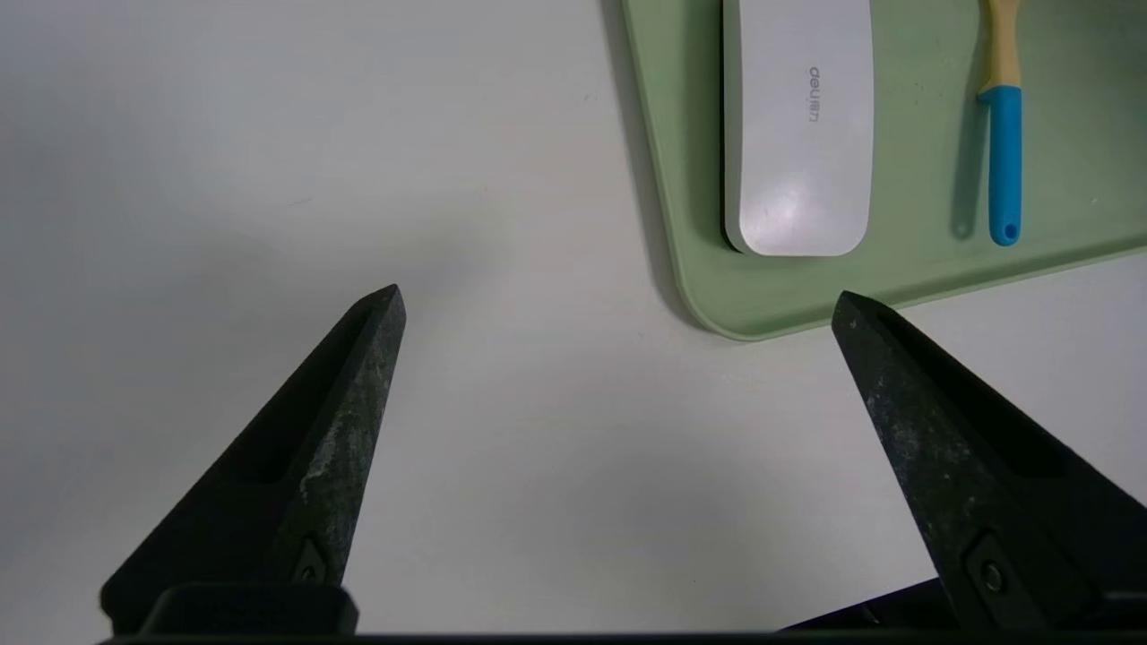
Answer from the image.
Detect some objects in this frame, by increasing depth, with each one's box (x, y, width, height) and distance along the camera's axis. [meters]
blue handled brush: [979, 0, 44, 246]; 0.271 m
green tray: [625, 0, 522, 340]; 0.295 m

